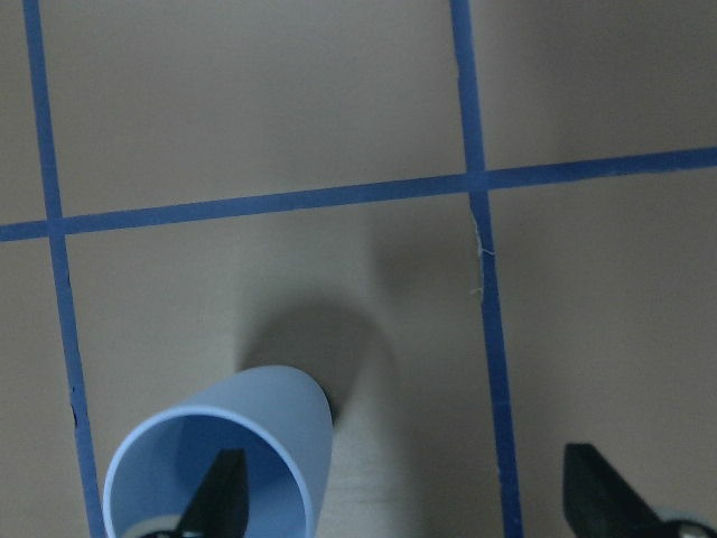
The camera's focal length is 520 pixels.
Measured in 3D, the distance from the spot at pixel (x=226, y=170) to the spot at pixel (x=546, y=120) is 17.1cm.
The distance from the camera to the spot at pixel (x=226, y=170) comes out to 28.6cm.
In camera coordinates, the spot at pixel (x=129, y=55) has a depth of 28.7cm.
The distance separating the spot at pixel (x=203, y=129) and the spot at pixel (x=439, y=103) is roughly 12.9cm.
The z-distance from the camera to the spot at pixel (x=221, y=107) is 28.4cm.
